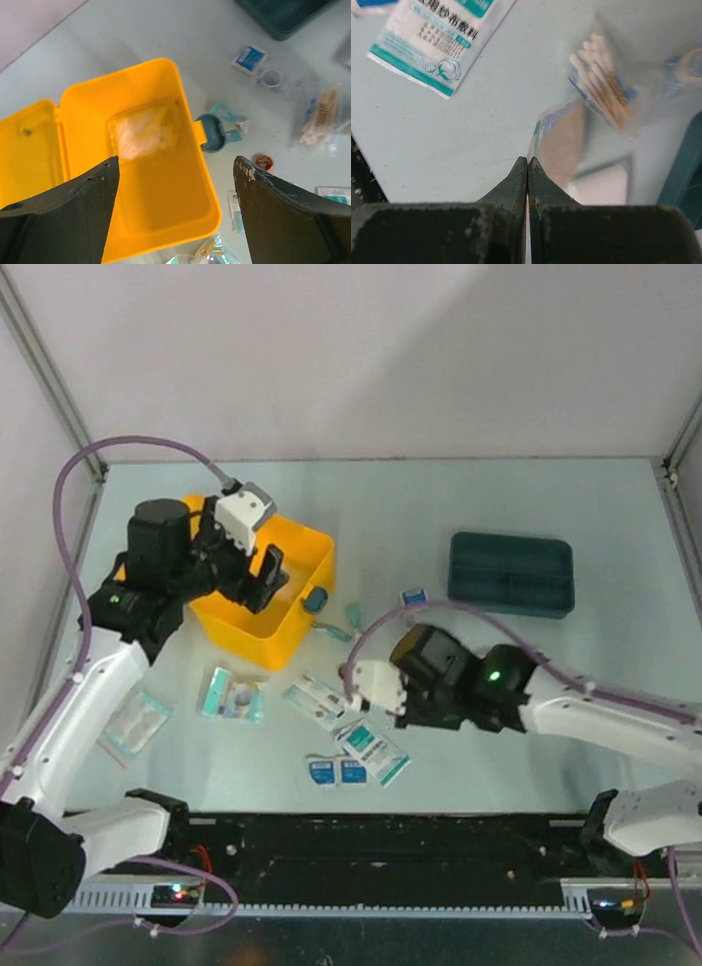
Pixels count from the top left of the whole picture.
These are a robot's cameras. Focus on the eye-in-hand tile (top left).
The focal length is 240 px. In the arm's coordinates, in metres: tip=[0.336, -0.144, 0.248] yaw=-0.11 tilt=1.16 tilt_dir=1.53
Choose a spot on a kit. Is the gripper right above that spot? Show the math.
Kit: pixel (158, 192)
Going straight down, the gripper lands at: (197, 185)
Gap right in the image ≈ -0.063 m
Gap up in the image ≈ -0.011 m
Image right, in the arm's axes = (cos(yaw), sin(yaw)) = (cos(-0.11), sin(-0.11)) = (0.994, -0.110)
Image up, in the arm's axes = (-sin(yaw), cos(yaw)) = (0.110, 0.994)
Move = gap right · image right + gap up · image up = -0.063 · (0.994, -0.110) + (-0.011) · (0.110, 0.994) = (-0.064, -0.004) m
Goal = tip + move = (0.336, -0.144) + (-0.064, -0.004) = (0.272, -0.148) m
Distance to move = √((-0.064)² + (-0.004)²) = 0.064 m
Lined up (within 0.02 m)? 0.064 ≥ 0.02, so no
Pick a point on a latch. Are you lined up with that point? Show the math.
Latch: pixel (199, 132)
Going straight down, the gripper lands at: (197, 185)
Gap right in the image ≈ 0.011 m
Gap up in the image ≈ 0.050 m
Image right, in the arm's axes = (cos(yaw), sin(yaw)) = (cos(-0.11), sin(-0.11)) = (0.994, -0.110)
Image up, in the arm's axes = (-sin(yaw), cos(yaw)) = (0.110, 0.994)
Move = gap right · image right + gap up · image up = 0.011 · (0.994, -0.110) + 0.050 · (0.110, 0.994) = (0.016, 0.048) m
Goal = tip + move = (0.336, -0.144) + (0.016, 0.048) = (0.352, -0.096) m
Distance to move = √(0.016² + 0.048²) = 0.051 m
Lined up (within 0.02 m)? 0.051 ≥ 0.02, so no
